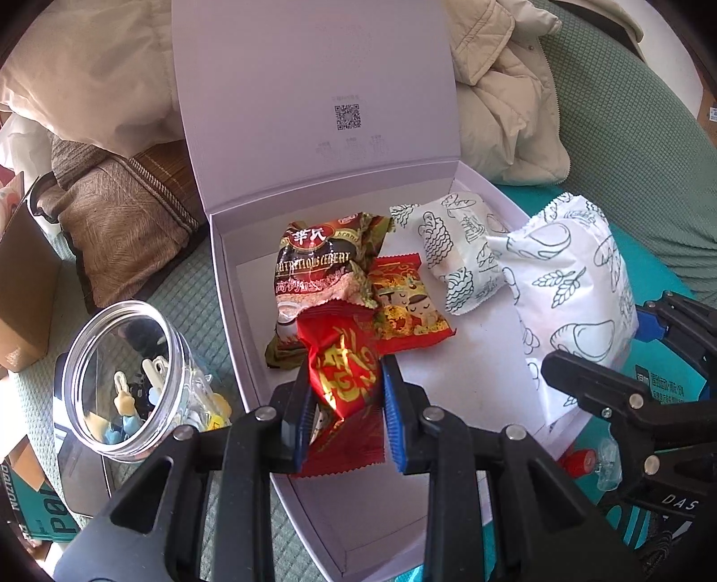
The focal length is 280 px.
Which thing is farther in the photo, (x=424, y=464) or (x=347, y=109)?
(x=347, y=109)

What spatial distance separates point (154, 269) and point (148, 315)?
0.112 m

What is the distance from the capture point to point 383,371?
0.105 meters

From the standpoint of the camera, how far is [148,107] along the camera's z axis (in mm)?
111

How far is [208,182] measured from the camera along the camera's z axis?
0.508ft

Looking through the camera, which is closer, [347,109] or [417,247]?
[347,109]

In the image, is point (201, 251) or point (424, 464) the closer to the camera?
point (424, 464)

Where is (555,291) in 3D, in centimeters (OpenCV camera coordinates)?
(7.9, 0.2, 8.4)

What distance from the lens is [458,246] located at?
17.6 centimetres

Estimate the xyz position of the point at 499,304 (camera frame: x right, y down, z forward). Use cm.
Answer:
(11.8, 1.4, 19.5)

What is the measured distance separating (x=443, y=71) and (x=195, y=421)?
29.9cm

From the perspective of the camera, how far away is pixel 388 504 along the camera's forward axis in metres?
0.116

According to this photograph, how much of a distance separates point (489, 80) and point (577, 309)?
29.4cm

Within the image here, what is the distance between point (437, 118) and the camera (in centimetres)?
19.5

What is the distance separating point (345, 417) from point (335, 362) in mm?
21

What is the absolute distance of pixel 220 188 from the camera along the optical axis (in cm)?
16.0

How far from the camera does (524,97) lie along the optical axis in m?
0.213

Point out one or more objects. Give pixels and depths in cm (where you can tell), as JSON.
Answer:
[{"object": "clear plastic jar", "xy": [121, 381]}, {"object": "white line-drawn packet", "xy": [457, 251], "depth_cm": 17.6}, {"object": "open white box", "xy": [251, 323]}, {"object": "brown cereal packet", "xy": [314, 269], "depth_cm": 14.5}, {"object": "red cartoon snack packet", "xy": [403, 309], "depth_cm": 17.1}, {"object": "brown cushion", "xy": [121, 233], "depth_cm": 16.8}]
